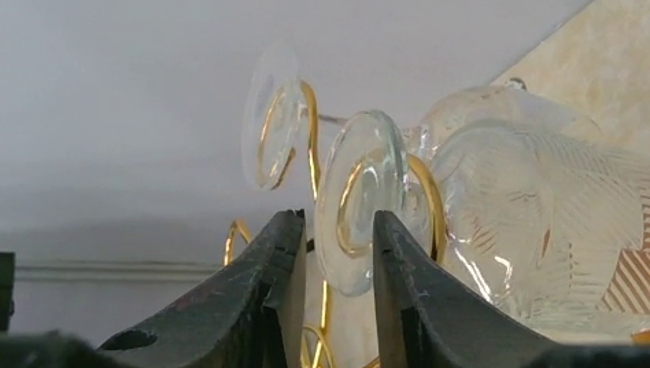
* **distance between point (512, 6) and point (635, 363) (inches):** 21
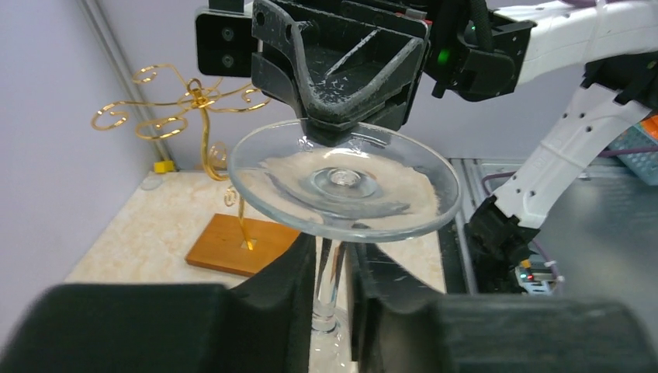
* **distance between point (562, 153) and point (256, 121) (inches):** 25
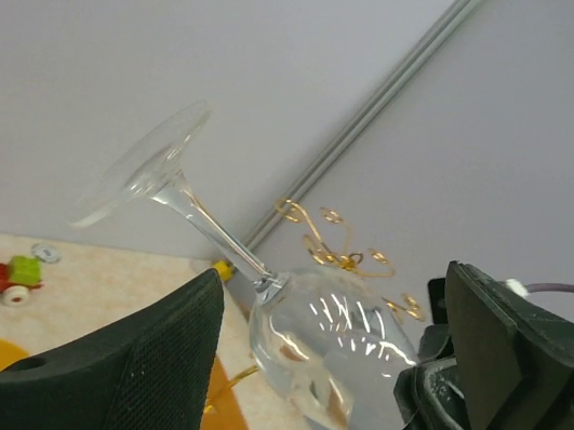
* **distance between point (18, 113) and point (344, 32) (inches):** 20
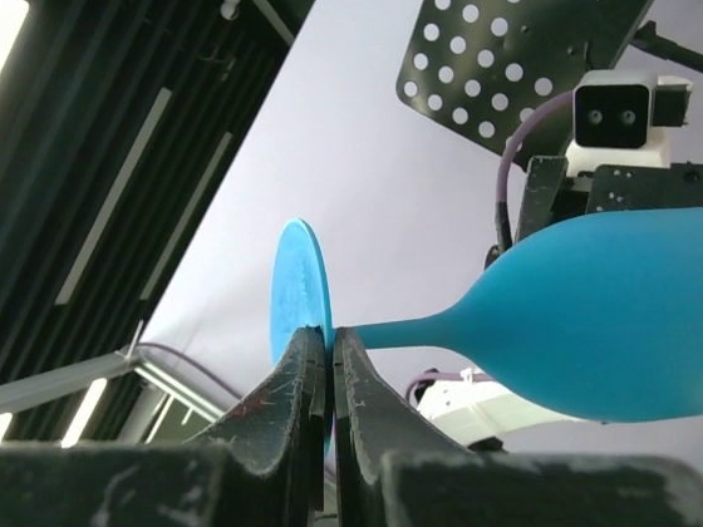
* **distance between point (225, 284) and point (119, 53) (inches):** 62
